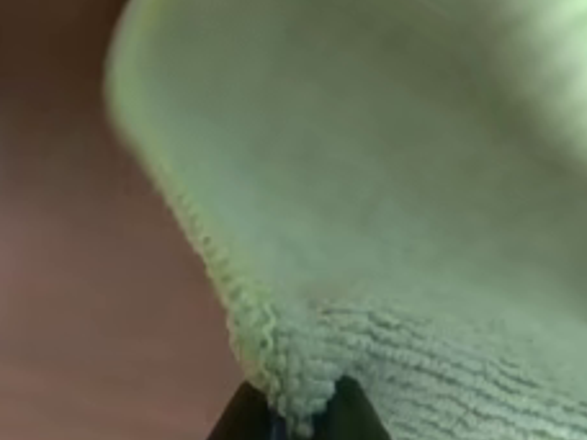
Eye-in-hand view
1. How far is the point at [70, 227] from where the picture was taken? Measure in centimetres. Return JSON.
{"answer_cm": 16.5}
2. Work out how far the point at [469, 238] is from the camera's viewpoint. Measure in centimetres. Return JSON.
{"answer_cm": 21.5}
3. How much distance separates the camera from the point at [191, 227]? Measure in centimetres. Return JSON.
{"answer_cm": 17.8}
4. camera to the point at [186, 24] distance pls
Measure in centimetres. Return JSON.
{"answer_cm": 15.8}
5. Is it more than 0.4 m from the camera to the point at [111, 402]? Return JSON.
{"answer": false}
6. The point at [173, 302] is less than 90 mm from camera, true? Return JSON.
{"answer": false}
